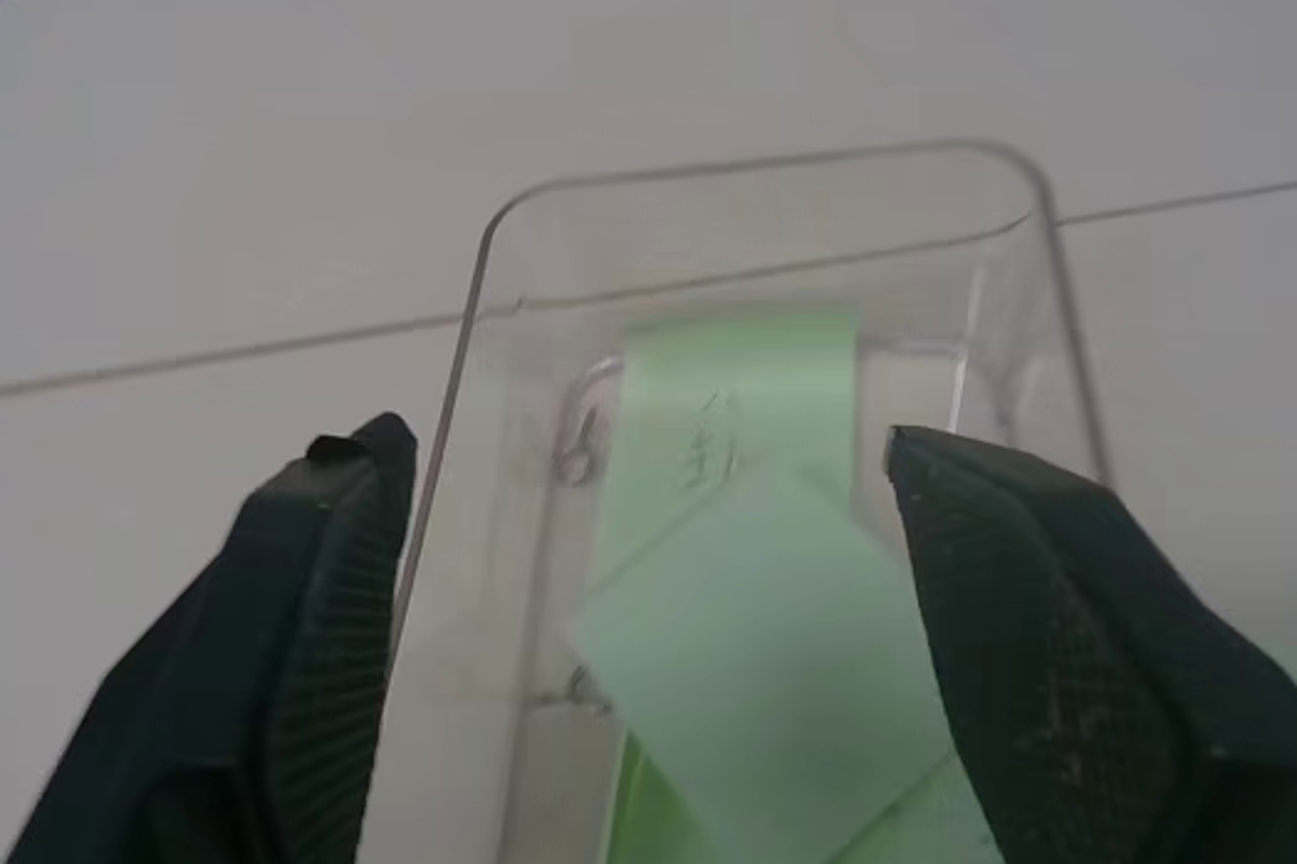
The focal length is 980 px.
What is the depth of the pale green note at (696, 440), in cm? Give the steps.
Actual span ≈ 5.0 cm
Edges: (612, 440), (852, 440)
Span in the image = 852 − 612 = 240 px
Distance from the camera = focal length × actual span / span in the image = 980 × 5.0 / 240 = 20.4 cm
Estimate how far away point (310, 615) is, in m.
0.07
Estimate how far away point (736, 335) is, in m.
0.22
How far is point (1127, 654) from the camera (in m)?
0.06
